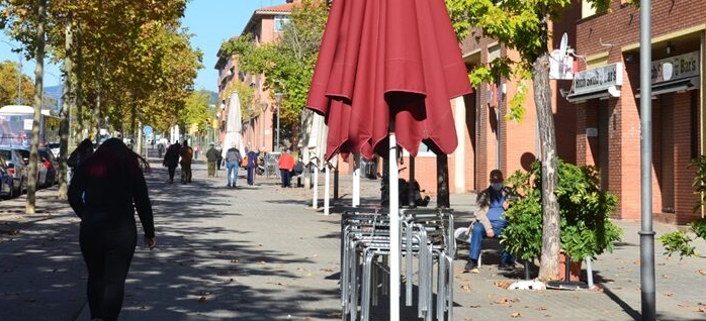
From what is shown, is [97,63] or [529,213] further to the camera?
[97,63]

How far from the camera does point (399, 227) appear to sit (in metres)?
9.71

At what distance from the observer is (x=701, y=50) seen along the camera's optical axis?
74.1ft

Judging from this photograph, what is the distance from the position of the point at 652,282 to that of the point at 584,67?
61.2 ft

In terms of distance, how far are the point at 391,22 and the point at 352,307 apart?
7.56ft

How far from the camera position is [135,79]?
53.1m

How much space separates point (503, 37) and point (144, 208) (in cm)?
570

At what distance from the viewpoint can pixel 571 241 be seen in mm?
13037

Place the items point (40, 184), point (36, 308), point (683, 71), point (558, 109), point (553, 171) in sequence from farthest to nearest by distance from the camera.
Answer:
point (40, 184) → point (558, 109) → point (683, 71) → point (553, 171) → point (36, 308)

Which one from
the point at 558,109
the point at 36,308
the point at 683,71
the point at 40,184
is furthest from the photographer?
the point at 40,184

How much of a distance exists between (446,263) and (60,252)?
9.10 m

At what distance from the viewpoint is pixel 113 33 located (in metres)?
30.0

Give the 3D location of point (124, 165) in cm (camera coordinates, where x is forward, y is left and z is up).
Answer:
(926, 173, -3)

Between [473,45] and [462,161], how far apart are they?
4.91 m

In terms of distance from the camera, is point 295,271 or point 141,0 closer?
point 295,271

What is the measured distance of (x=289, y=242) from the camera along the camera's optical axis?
20.3m

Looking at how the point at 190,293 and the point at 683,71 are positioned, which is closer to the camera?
the point at 190,293

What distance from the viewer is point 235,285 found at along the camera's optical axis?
13.6 meters

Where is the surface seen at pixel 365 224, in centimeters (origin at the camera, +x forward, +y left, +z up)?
(1105, -11, -58)

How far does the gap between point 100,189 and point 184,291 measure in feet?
12.8

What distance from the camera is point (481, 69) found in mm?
15290

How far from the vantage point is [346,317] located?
1037cm

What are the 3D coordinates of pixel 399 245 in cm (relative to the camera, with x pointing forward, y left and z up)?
(966, -36, -67)
